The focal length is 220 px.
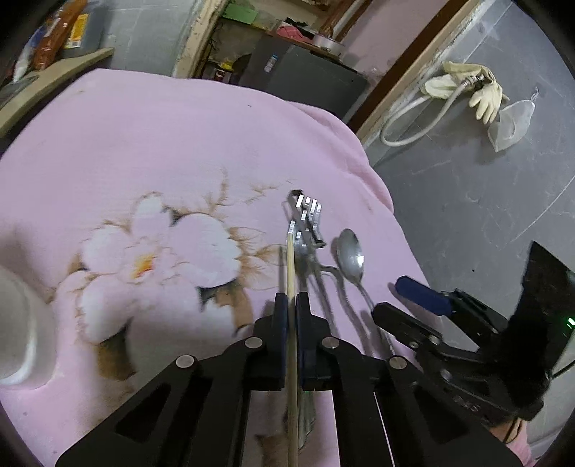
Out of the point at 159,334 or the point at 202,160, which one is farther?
the point at 202,160

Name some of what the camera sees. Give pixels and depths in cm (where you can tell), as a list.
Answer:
- pink cloth [162, 144]: 15.1 cm
- steel spoon [350, 257]: 18.0 cm
- wooden chopstick [291, 273]: 14.1 cm
- white cup [14, 323]

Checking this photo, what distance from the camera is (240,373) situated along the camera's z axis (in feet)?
0.204

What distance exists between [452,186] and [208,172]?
30.35 inches

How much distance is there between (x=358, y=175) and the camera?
27.9 centimetres

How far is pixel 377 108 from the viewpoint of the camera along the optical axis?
708 mm

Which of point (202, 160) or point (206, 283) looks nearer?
point (206, 283)

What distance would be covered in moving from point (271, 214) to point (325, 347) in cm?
11.7

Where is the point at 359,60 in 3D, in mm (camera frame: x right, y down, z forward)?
(445, -1148, 979)

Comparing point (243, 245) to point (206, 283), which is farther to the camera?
point (243, 245)

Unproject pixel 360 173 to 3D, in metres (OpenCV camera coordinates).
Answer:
(0.098, -0.094, 0.281)

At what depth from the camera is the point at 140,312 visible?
87mm

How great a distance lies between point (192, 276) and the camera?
0.368ft

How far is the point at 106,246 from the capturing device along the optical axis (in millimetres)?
93

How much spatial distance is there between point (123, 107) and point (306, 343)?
264 millimetres

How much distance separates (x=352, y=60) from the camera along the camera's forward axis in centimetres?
103.2

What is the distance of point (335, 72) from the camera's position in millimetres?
816

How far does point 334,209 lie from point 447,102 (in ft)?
2.341
